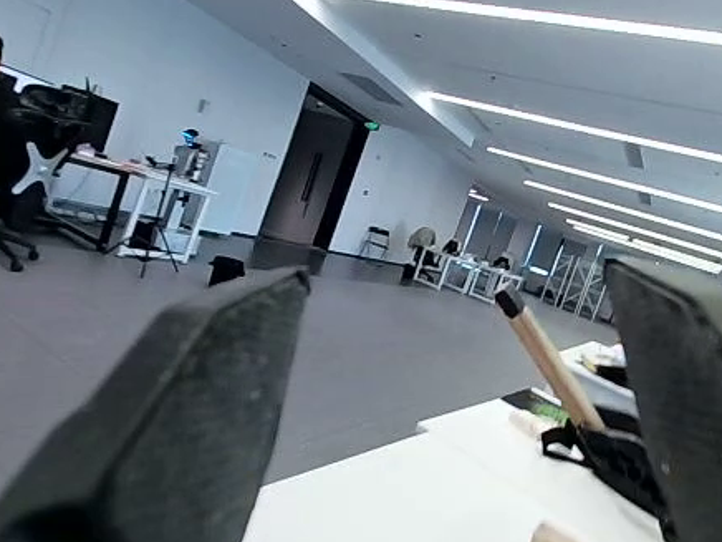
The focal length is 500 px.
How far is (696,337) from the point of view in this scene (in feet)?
0.202

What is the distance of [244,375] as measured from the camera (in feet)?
0.249

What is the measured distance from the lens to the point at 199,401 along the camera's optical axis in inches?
2.55

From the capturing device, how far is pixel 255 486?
0.082 m

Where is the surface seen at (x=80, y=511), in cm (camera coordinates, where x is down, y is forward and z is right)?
(2.2, 5.0, -2.6)

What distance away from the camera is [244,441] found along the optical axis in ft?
0.251

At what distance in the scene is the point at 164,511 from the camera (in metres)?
0.059

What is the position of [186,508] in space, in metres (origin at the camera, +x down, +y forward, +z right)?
(0.028, 0.063, -0.020)

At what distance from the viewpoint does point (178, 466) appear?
0.061m

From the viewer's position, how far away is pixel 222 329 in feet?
0.232

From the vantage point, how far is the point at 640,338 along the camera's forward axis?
0.078m
